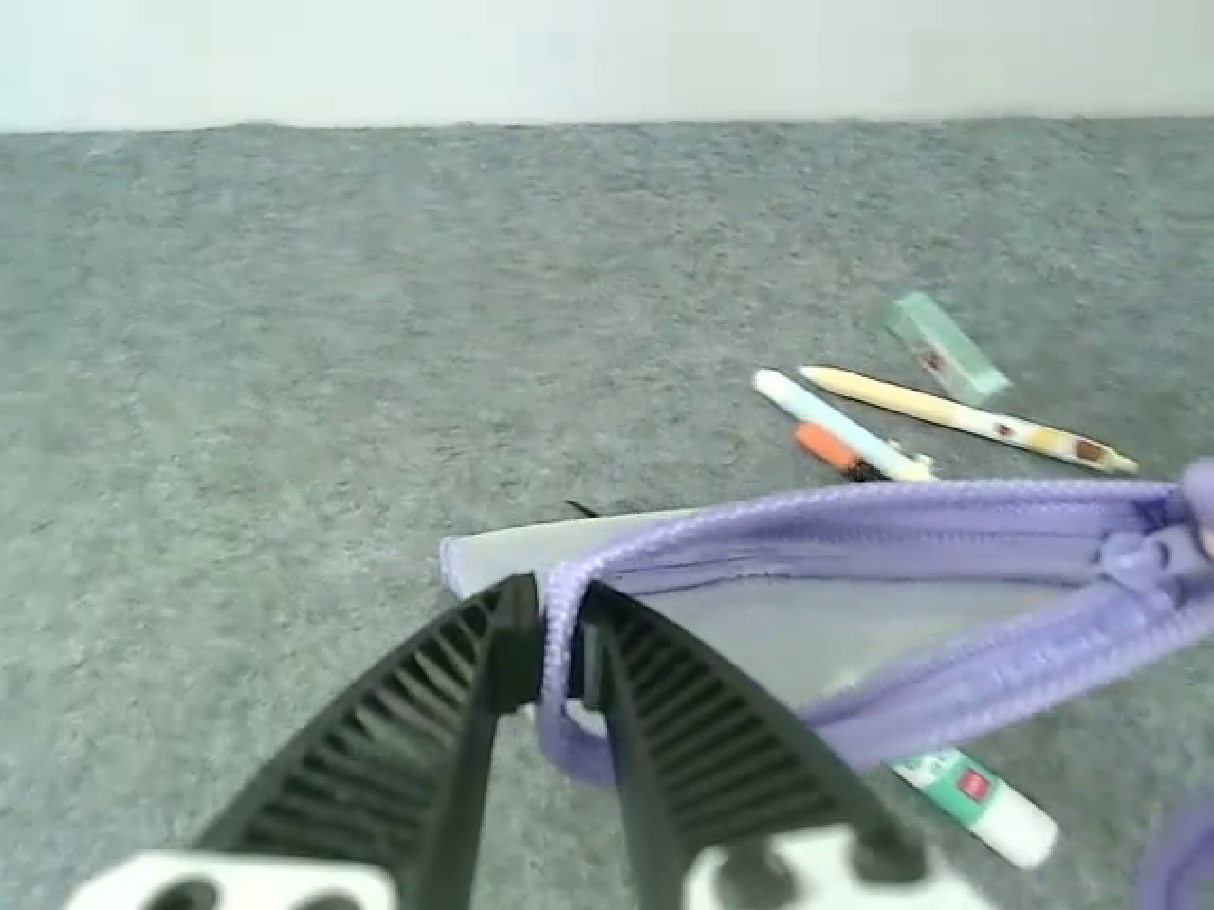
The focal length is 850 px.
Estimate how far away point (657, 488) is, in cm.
32.2
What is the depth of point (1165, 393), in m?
0.36
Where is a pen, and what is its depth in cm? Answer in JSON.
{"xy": [1000, 427], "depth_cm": 34.3}
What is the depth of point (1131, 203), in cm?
41.0
